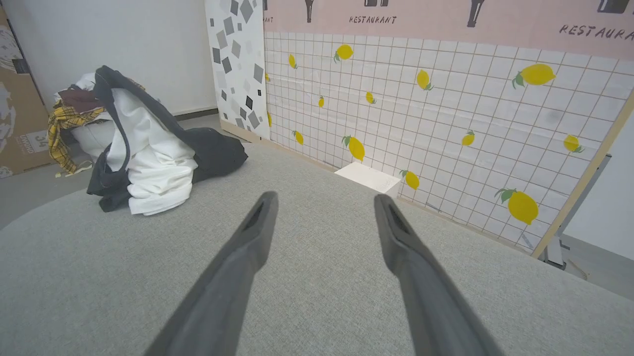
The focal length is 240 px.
> Can you estimate how far the surface at 80,107 is from the surface at 428,117?
~1.469 m.
> Tell me: the surface at 428,117 or the surface at 267,125, which is nearer the camera?
The surface at 428,117.
> Which would the camera see as farther away: the surface at 482,155 or the surface at 263,319?
The surface at 482,155.
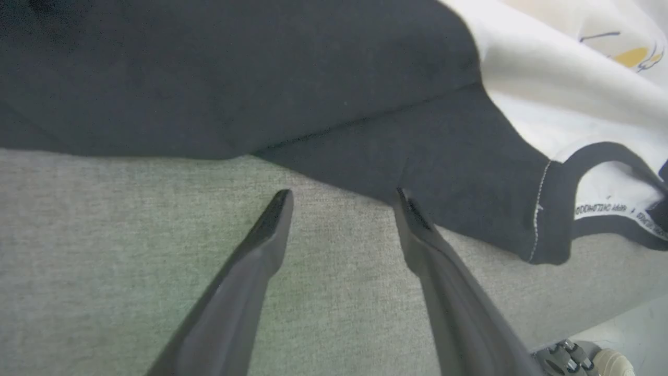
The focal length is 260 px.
> Can you estimate how far the surface at 419,78 is from the surface at 426,61?
~0.007 m.
> Which would the camera see as farther away: the surface at 419,78 or the surface at 235,54?
The surface at 419,78.
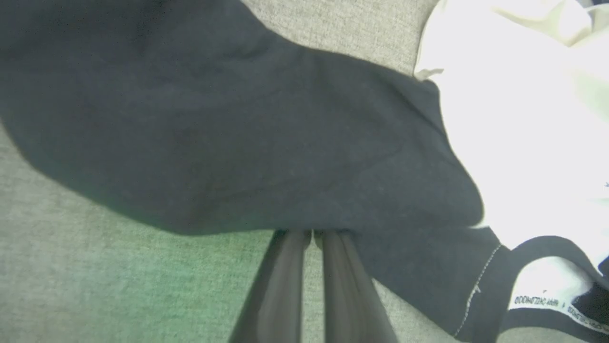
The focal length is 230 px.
> Can you estimate how far the surface at 547,248 is from the surface at 397,299?
~0.109 m.
> Which would the camera see as farther away: the surface at 74,293 or the surface at 397,299?
The surface at 397,299.
